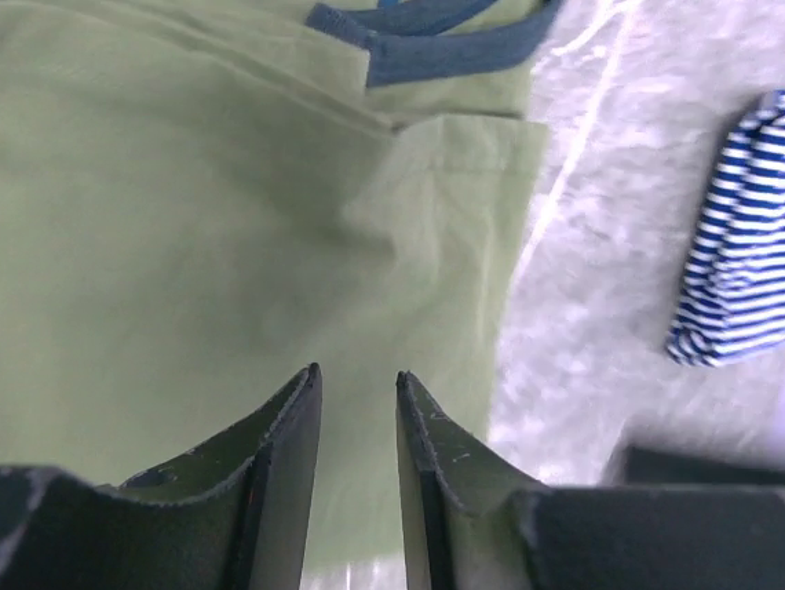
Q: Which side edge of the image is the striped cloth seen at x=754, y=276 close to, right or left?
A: right
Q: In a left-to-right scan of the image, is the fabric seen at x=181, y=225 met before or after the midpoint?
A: before
